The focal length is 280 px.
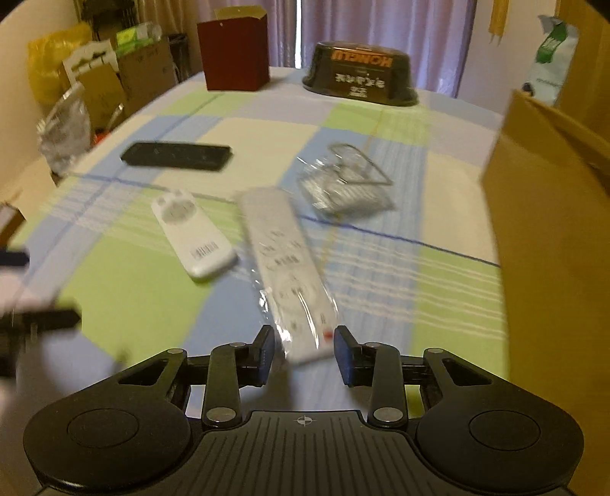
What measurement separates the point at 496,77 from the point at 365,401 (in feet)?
3.278

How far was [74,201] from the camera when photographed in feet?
0.882

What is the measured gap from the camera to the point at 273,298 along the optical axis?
182 mm

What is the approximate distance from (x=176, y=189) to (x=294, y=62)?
1.331m

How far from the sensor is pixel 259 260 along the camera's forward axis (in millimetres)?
196

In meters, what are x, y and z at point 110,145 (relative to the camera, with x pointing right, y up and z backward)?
(-0.306, 0.188, -0.347)

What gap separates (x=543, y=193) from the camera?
0.475 feet

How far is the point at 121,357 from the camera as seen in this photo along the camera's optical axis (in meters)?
0.161

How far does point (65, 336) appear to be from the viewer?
165 millimetres

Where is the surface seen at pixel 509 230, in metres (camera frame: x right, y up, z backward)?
(0.178, 0.030, -0.201)

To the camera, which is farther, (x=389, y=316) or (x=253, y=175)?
(x=253, y=175)

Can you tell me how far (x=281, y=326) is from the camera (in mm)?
173

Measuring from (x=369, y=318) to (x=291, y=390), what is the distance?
0.070 metres

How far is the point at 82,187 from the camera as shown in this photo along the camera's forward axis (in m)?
0.286

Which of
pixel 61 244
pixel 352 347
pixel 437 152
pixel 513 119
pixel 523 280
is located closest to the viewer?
pixel 352 347

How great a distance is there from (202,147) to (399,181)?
223 millimetres

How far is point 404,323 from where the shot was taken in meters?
0.183

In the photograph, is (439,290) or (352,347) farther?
(439,290)

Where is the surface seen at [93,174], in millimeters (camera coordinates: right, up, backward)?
(-291, 124, -301)

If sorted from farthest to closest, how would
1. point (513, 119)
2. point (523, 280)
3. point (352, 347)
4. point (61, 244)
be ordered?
point (61, 244) > point (513, 119) > point (523, 280) > point (352, 347)

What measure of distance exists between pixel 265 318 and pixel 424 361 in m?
0.120

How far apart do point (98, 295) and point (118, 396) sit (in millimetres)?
186

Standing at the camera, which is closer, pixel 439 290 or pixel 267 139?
pixel 439 290
